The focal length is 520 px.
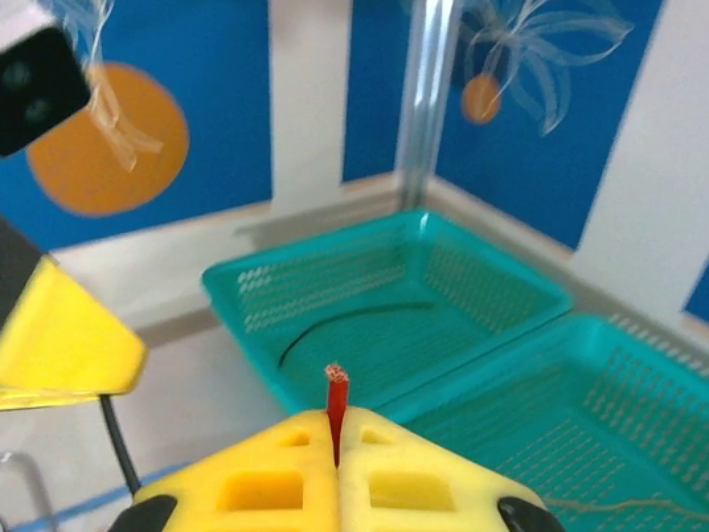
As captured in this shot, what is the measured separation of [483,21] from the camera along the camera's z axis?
0.64m

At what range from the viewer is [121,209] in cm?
56.9

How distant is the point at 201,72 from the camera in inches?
21.59

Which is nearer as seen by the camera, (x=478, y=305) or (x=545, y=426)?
(x=545, y=426)

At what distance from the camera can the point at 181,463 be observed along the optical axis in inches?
19.31

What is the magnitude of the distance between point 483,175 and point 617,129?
7.55 inches

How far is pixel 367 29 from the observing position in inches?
25.32

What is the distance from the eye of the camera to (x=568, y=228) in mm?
625

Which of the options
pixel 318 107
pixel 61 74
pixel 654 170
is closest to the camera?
pixel 61 74

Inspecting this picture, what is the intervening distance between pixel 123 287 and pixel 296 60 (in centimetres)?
34.5

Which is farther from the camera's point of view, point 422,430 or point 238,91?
point 238,91

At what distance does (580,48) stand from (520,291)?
275mm

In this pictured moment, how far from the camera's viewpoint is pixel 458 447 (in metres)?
0.50

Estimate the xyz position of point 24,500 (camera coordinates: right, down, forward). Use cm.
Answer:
(-29.0, 20.7, 44.4)

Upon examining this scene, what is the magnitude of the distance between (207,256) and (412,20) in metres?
0.41

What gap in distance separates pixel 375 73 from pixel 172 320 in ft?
1.39

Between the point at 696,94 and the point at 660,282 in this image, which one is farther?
the point at 660,282

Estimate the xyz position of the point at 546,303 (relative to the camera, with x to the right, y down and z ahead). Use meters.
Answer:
(0.218, 0.043, 0.601)

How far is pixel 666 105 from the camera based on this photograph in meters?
0.50

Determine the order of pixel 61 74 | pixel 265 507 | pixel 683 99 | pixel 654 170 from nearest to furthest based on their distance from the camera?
pixel 265 507
pixel 61 74
pixel 683 99
pixel 654 170

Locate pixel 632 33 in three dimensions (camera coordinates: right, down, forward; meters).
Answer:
(0.269, -0.225, 0.507)

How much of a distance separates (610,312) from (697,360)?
96mm

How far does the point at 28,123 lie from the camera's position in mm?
171
